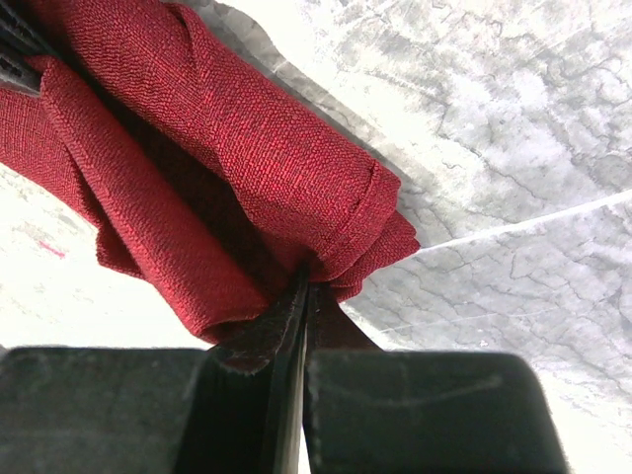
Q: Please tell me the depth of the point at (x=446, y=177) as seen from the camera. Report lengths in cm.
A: About 12.0 cm from the camera.
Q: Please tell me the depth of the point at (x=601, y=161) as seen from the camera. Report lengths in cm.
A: About 10.6 cm from the camera.
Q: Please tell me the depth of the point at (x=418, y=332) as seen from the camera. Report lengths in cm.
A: About 15.8 cm from the camera.
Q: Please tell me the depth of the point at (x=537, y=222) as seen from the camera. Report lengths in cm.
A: About 12.0 cm from the camera.
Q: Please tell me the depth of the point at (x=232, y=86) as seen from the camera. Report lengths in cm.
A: About 10.3 cm from the camera.
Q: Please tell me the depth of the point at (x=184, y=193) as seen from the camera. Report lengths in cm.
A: About 12.9 cm from the camera.
